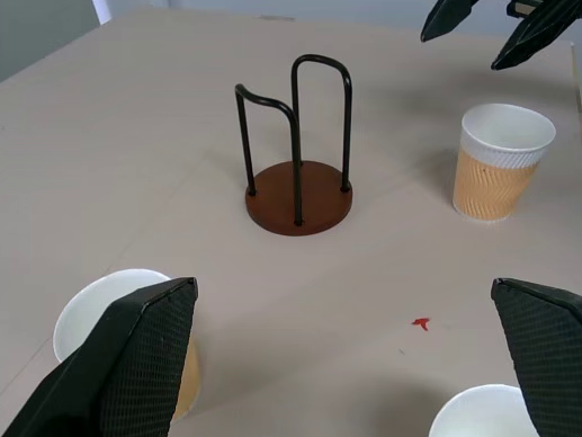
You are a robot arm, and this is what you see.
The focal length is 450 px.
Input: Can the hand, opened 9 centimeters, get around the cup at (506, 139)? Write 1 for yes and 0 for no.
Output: 1
